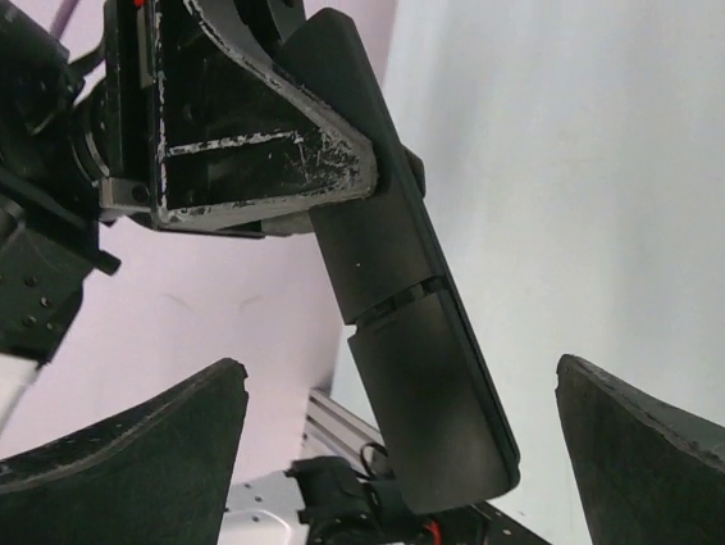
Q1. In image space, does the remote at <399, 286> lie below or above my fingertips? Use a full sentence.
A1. The remote at <399, 286> appears above the fingertips in the camera image.

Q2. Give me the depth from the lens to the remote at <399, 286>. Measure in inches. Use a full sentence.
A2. The camera is separated from the remote at <399, 286> by 6.1 inches.

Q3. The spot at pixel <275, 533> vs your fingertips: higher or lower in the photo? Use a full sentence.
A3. The spot at pixel <275, 533> is lower in the photo.

